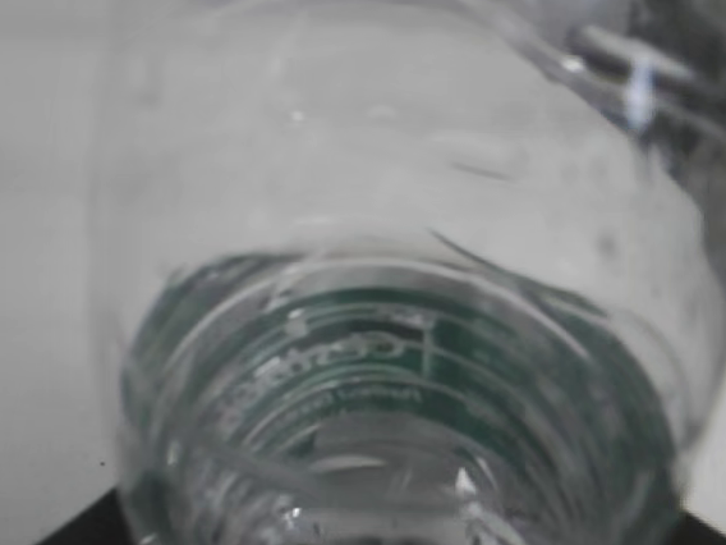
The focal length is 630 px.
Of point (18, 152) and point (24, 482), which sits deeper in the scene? It's point (18, 152).
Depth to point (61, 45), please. Roughly 30.8 cm from the viewpoint.
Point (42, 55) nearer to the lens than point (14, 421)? no
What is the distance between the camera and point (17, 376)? The camera is 17.6 cm from point (17, 376).
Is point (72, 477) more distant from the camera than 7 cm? yes
